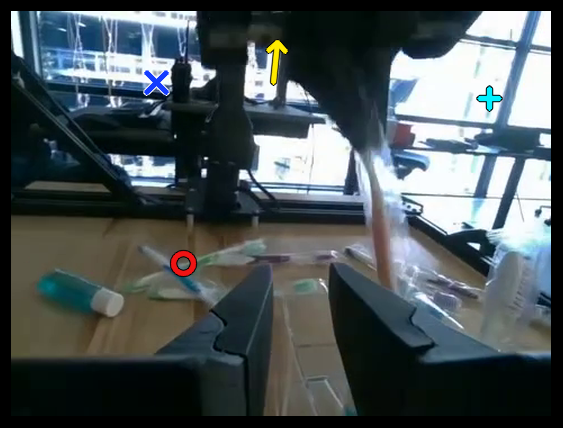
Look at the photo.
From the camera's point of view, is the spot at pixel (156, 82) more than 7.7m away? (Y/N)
N
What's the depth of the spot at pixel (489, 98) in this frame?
3.68m
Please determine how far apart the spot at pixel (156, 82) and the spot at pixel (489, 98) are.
3.25m
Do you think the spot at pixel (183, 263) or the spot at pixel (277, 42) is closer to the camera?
the spot at pixel (277, 42)
